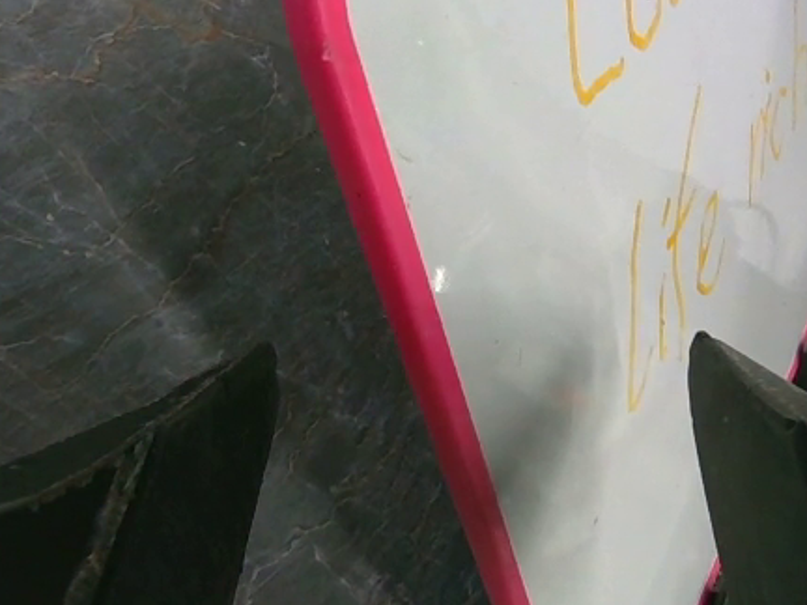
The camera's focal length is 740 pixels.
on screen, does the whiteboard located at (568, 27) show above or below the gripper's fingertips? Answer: above
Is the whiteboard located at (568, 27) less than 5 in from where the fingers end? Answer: yes
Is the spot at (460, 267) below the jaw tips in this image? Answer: no
